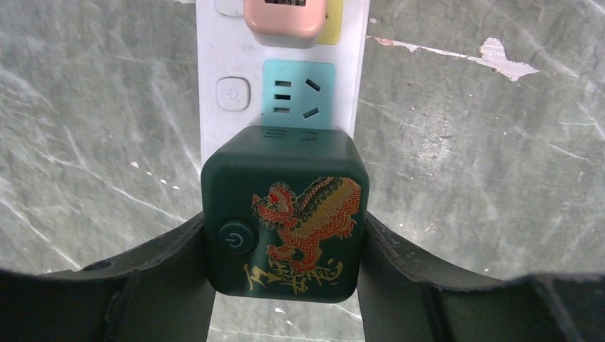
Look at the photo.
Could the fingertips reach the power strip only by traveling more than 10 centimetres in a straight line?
no
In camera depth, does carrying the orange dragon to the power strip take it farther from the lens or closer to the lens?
farther
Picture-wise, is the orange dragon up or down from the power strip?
down
